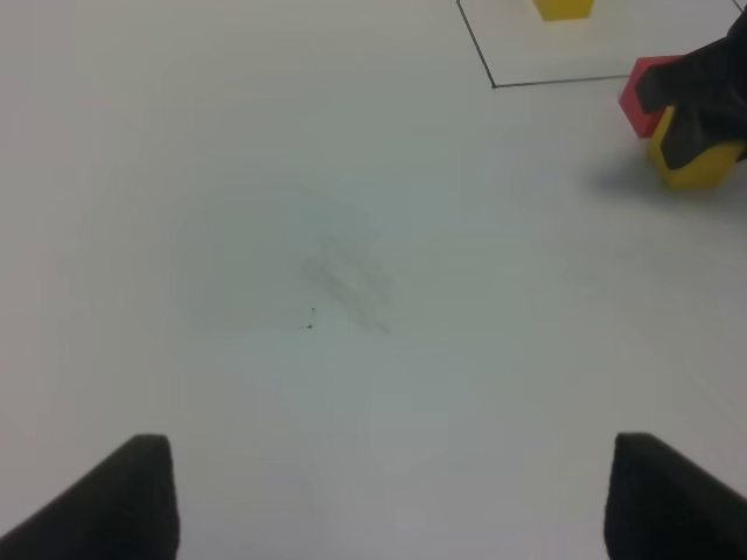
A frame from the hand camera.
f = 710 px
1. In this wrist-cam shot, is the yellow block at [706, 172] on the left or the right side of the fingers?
Right
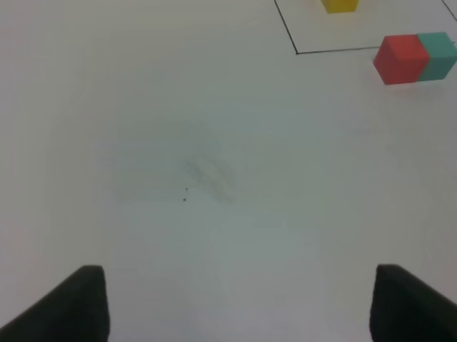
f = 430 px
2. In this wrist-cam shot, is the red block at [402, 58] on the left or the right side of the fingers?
Right
